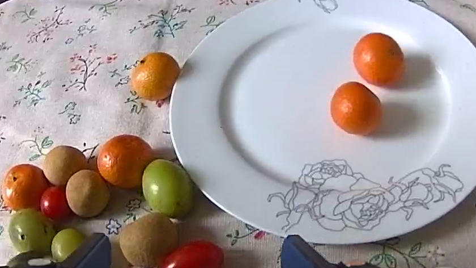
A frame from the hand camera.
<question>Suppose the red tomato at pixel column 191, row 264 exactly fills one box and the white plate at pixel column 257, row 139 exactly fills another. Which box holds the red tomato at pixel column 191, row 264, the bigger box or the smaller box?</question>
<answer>The smaller box</answer>
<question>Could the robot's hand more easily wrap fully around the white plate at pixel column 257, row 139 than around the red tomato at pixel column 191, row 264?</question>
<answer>No</answer>
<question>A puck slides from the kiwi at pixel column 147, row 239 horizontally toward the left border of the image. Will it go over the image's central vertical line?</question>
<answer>No</answer>
